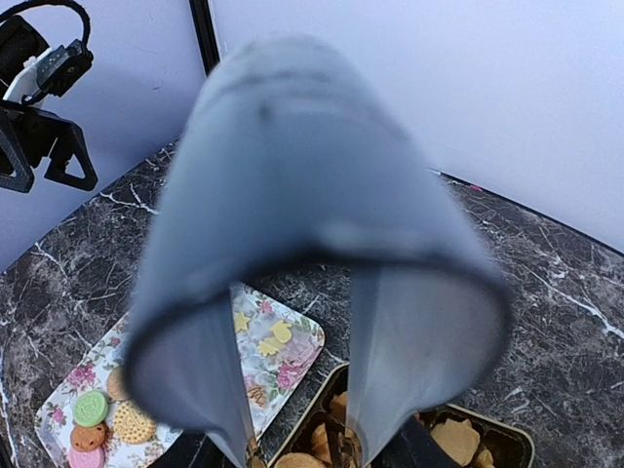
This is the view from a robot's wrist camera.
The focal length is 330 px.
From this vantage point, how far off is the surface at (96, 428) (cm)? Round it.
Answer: 25 cm
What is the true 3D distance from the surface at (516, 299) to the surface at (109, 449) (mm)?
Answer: 469 mm
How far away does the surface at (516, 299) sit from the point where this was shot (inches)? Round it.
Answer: 13 in
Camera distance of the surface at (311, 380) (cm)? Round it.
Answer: 30 cm
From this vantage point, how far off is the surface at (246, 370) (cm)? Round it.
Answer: 31 cm
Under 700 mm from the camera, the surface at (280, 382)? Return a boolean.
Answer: true
